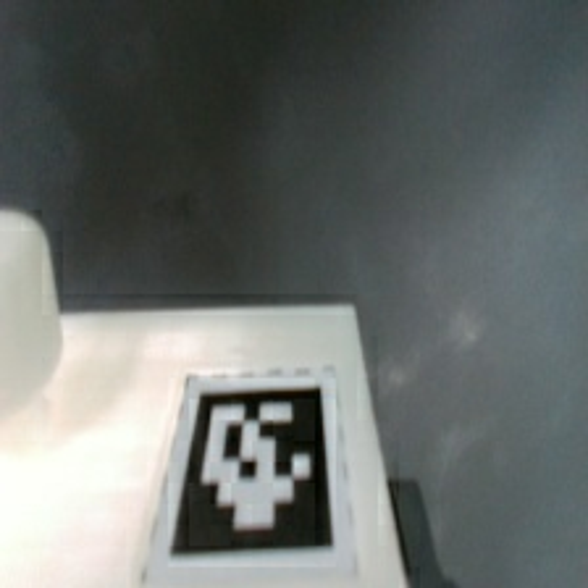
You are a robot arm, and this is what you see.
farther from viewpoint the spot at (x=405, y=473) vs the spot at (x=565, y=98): The spot at (x=405, y=473).
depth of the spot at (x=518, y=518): 171 millimetres.
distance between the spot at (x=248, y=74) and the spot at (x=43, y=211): 77 millimetres.
